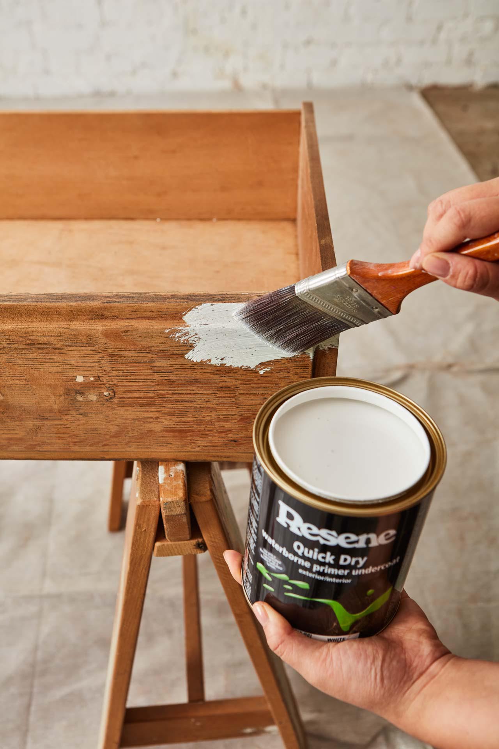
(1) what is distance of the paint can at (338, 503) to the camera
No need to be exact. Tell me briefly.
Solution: Looks like 19 inches.
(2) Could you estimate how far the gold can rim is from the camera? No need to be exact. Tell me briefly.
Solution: 19 inches.
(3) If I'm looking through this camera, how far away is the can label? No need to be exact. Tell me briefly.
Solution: Its depth is about 20 inches.
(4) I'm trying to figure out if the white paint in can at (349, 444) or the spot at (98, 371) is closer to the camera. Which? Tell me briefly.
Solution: The white paint in can at (349, 444) is closer to the camera.
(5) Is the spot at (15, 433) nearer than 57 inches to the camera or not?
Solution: Yes.
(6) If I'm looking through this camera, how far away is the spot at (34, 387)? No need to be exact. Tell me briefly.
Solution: 25 inches.
